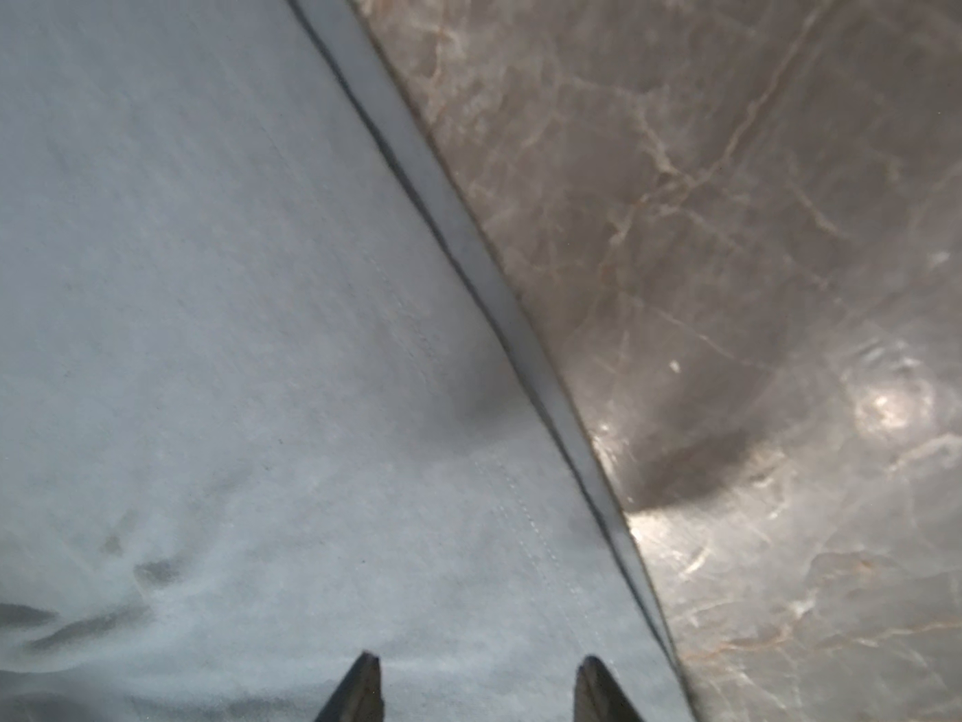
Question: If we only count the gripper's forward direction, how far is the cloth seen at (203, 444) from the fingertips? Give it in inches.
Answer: ~2.7 inches.

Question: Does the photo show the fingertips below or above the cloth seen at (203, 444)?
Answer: Below.

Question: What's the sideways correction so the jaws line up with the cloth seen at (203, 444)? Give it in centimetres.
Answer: 8.8 centimetres to the left.

